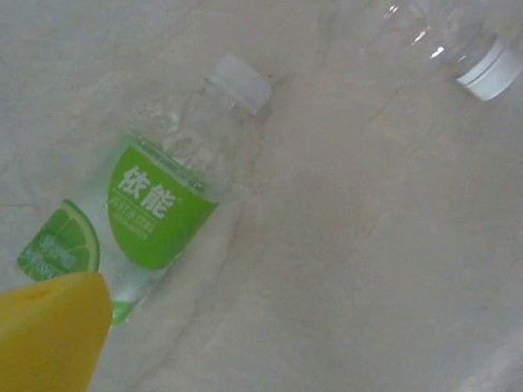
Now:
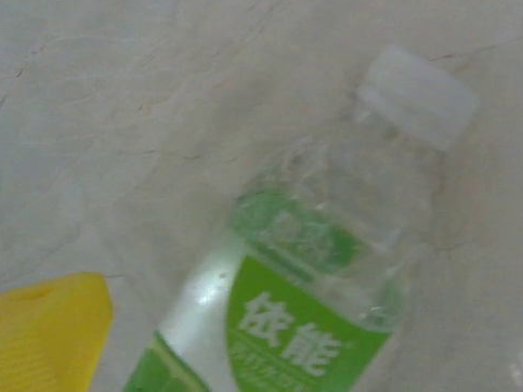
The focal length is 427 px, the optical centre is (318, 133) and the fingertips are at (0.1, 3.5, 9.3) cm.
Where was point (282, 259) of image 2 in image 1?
[149, 149]
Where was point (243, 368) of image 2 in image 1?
[115, 212]
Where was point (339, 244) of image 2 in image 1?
[184, 147]
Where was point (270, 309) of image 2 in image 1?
[137, 176]
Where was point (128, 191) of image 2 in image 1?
[51, 143]
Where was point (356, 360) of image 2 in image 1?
[183, 210]
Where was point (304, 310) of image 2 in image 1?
[157, 177]
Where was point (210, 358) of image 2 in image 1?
[96, 206]
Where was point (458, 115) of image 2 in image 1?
[259, 92]
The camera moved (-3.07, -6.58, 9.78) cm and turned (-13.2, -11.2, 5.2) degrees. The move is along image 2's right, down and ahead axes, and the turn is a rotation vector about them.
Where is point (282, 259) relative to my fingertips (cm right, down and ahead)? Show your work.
Match in image 1: (149, 149)
Lens distortion: small
Corrected for the turn = (149, 149) rotated by (13.2, 11.2, -5.2) degrees = (236, 62)
Shift in y = 62 - 259 = -197 px
Pixels from centre = 62 - 133 = -71 px
Depth = (focal length * move down - pixels from centre * move ahead) / shift = (427 * (-6.58) - (-71) * 9.78) / (-197) = (-2809.66 - (-694.38)) / (-197) = -2115.28 / (-197) = 10.7 cm
Right of the camera = (x - centre x) * depth / focal length = (282 - 318) * 10.7 / 427 = -0.9 cm
Down from the camera = (y - centre y) * depth / focal length = (259 - 133) * 10.7 / 427 = 3.2 cm
From the fingertips = (right, down, depth) - fingertips = (-0.9, 3.2, 10.7) - (0.1, 3.5, 9.3) = (-1.0, -0.3, 1.4) cm
Between the fingers? no
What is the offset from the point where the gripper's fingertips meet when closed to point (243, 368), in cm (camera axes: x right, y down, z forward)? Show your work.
Match in image 1: (115, 212)
Lens distortion: small
Corrected for the turn = (115, 212) rotated by (13.2, 11.2, -5.2) degrees = (216, 124)
Shift in y = 124 - 368 = -244 px
Pixels from centre = 124 - 133 = -9 px
Depth = (focal length * move down - pixels from centre * move ahead) / shift = (427 * (-6.58) - (-9) * 9.78) / (-244) = (-2809.66 - (-88.02)) / (-244) = -2721.64 / (-244) = 11.2 cm
Right of the camera = (x - centre x) * depth / focal length = (243 - 318) * 11.2 / 427 = -2.0 cm
Down from the camera = (y - centre y) * depth / focal length = (368 - 133) * 11.2 / 427 = 6.2 cm
From the fingertips = (right, down, depth) - fingertips = (-2.0, 6.2, 11.2) - (0.1, 3.5, 9.3) = (-2.1, 2.7, 1.9) cm
Between the fingers? no
